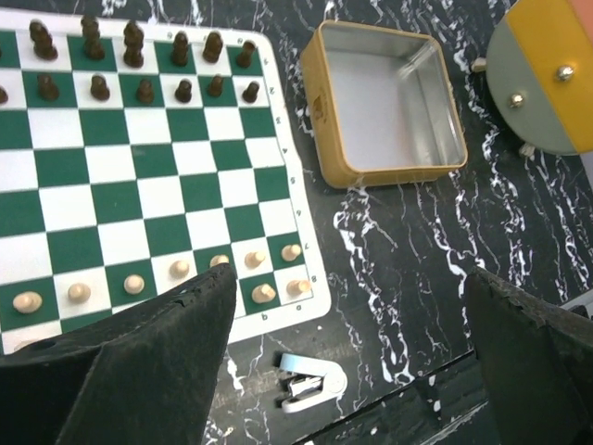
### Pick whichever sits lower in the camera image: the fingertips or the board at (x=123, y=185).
the fingertips

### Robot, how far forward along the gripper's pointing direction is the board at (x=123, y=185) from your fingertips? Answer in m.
0.180

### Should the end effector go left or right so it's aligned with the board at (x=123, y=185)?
left

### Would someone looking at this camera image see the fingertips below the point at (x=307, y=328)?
no

